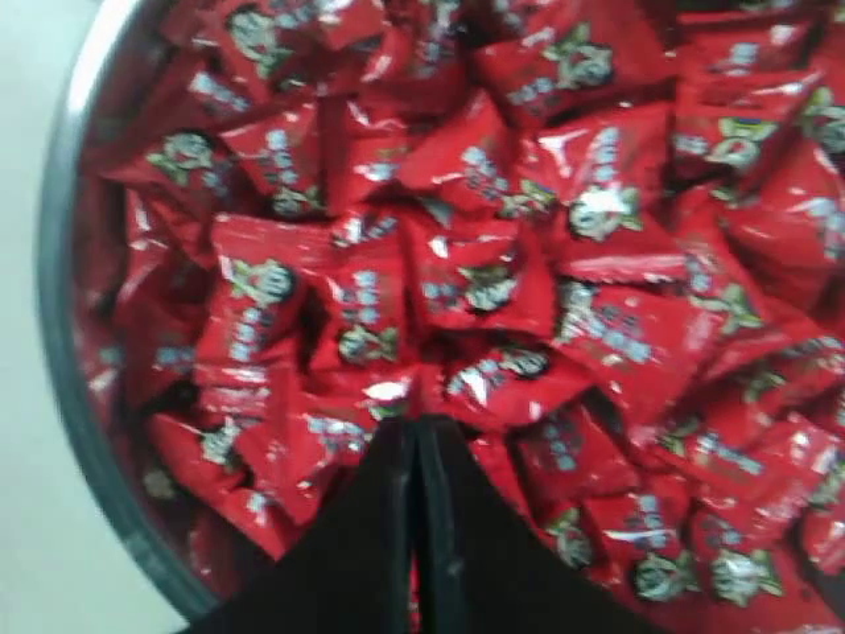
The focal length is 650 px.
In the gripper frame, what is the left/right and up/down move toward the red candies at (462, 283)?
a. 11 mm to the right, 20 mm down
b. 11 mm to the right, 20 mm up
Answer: b. 11 mm to the right, 20 mm up
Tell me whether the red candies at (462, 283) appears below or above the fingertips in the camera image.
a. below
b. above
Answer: b. above
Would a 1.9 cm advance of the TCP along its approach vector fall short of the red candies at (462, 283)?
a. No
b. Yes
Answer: b. Yes
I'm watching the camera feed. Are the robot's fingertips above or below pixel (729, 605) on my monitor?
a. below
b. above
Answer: b. above
